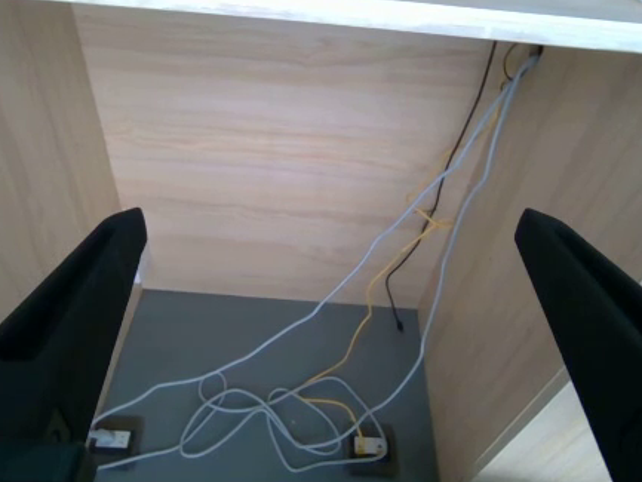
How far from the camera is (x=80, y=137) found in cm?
86.6

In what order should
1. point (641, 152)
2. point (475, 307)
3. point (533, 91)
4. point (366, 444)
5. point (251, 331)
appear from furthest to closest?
1. point (251, 331)
2. point (366, 444)
3. point (475, 307)
4. point (533, 91)
5. point (641, 152)

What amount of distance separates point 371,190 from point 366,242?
155mm

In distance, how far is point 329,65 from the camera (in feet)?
2.814

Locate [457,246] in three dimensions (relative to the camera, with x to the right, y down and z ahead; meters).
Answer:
(0.285, 0.014, 1.054)

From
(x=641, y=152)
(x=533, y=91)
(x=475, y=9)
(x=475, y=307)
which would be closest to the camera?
(x=475, y=9)

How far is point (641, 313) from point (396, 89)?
0.848 metres

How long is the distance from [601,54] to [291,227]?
2.214 feet

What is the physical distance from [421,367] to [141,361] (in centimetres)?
66.4

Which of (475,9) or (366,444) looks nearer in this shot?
(475,9)

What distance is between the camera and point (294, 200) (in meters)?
1.071

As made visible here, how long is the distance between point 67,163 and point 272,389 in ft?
2.128

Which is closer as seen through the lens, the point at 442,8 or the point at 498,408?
the point at 442,8

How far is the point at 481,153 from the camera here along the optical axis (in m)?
0.951

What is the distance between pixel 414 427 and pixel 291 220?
538 millimetres

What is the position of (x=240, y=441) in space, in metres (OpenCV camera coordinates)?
(-0.172, 0.433, 1.062)

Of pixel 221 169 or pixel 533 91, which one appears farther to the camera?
pixel 221 169

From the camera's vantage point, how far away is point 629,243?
0.565 meters

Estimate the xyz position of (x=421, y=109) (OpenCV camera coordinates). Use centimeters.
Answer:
(18.3, -23.8, 91.2)

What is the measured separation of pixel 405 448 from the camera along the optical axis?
42.87 inches

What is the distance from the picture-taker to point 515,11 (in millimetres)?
312

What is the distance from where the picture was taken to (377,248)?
115.9 cm

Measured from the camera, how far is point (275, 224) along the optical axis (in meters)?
1.123
